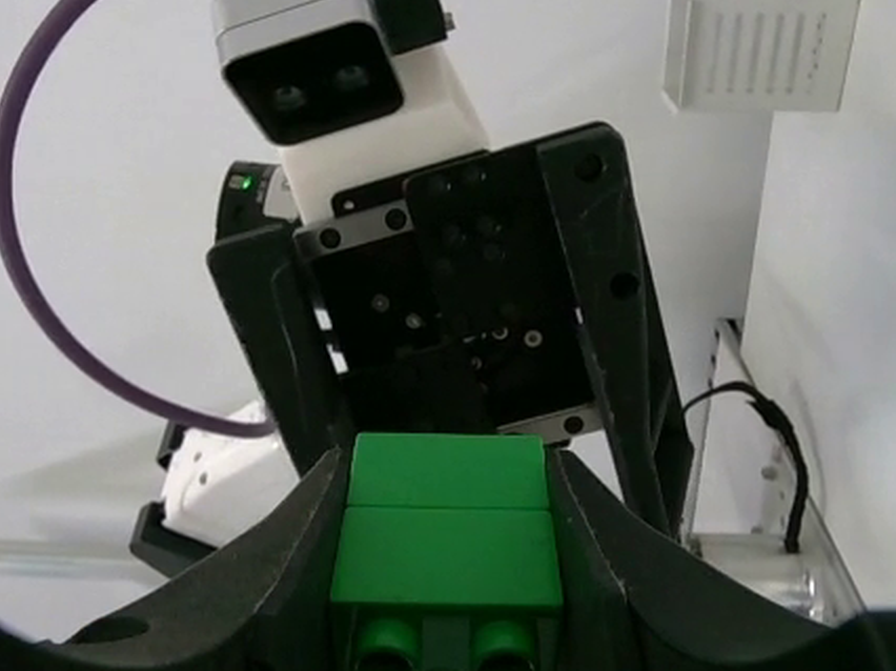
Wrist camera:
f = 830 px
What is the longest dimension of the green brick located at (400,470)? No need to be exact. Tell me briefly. Maybe 31 mm.
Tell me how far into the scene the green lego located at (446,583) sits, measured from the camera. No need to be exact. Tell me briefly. About 112 mm from the camera.
